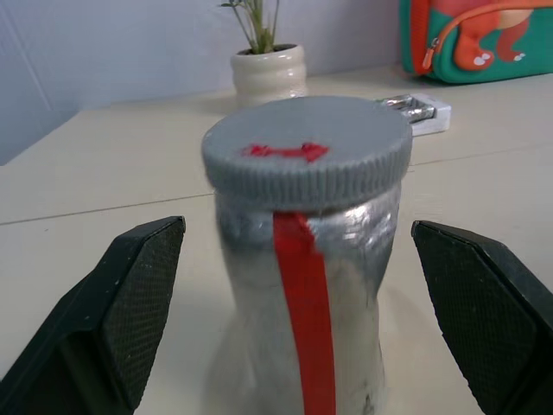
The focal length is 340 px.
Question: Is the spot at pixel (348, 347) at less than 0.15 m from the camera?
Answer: Yes.

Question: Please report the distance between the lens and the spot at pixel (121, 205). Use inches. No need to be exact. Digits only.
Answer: 10

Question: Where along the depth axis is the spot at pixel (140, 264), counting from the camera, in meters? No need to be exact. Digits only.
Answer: 0.07

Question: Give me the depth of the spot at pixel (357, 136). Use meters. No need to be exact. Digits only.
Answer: 0.06

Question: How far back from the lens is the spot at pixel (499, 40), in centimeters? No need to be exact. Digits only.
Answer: 41

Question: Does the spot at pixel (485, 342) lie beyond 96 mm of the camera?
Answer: No.

